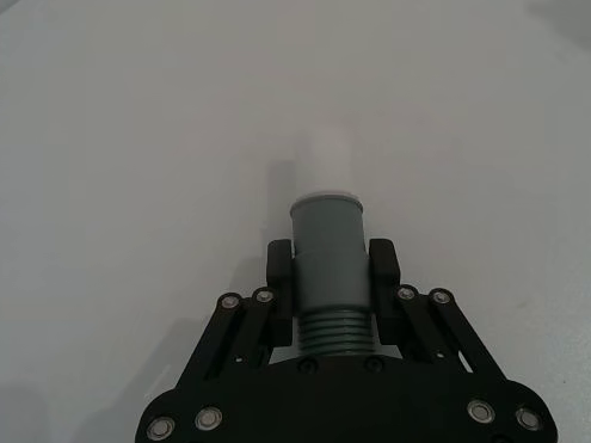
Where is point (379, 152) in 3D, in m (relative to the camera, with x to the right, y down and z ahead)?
(0.032, -0.027, 0.180)

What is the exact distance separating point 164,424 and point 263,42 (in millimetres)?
178

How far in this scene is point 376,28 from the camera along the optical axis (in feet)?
0.692

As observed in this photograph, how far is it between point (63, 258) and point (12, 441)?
6.4cm

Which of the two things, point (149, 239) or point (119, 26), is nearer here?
point (149, 239)

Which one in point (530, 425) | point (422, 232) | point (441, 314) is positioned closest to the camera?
point (530, 425)

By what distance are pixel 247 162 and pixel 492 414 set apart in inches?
5.41

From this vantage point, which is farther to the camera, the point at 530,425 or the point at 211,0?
the point at 211,0

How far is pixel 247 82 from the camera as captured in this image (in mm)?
213

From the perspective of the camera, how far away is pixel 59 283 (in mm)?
182

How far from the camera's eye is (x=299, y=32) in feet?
0.721

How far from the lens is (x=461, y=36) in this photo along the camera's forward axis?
8.23 inches

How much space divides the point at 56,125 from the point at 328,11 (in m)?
0.135

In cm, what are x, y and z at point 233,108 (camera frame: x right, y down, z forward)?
(-2.8, -5.1, 20.9)

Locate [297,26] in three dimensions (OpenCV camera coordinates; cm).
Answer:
(0.1, -9.3, 22.1)

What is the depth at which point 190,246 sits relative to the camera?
0.185 metres

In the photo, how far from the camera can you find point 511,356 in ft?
0.504

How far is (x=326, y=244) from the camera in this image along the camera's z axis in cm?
15.4

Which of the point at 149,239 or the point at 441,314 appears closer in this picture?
the point at 441,314

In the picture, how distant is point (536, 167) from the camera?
0.594ft

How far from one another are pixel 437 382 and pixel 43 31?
244 millimetres

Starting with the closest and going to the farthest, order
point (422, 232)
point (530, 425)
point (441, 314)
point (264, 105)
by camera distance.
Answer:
point (530, 425) → point (441, 314) → point (422, 232) → point (264, 105)
